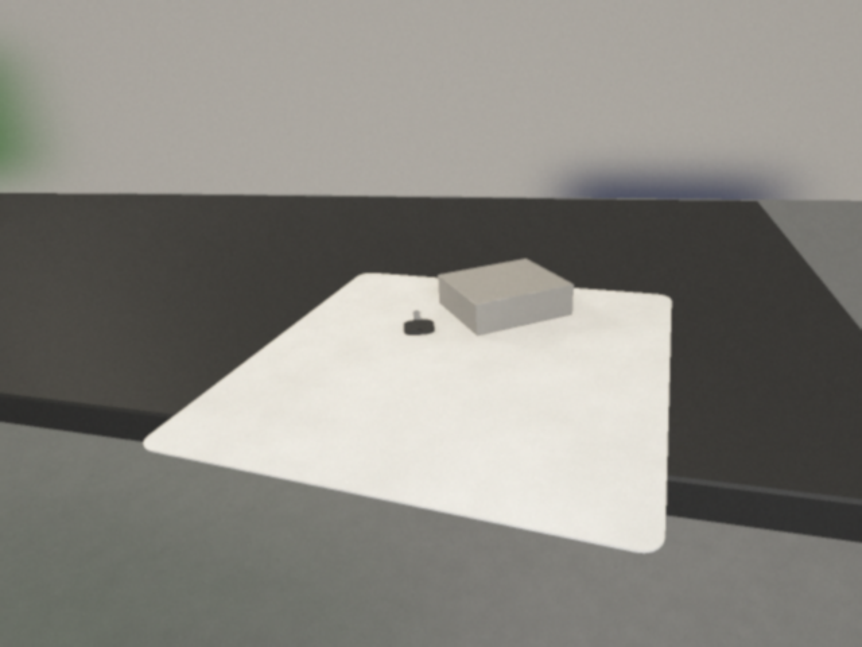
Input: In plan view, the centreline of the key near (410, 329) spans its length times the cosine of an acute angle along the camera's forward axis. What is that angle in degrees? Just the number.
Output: 2
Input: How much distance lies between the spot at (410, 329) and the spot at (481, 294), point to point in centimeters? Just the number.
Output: 6.9
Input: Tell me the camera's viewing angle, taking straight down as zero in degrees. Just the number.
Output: 66
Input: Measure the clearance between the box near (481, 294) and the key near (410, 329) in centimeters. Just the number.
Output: 2.3
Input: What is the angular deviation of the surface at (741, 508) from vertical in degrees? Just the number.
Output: 0
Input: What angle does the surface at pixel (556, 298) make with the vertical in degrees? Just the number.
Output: 0
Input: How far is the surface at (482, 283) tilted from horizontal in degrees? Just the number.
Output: 0
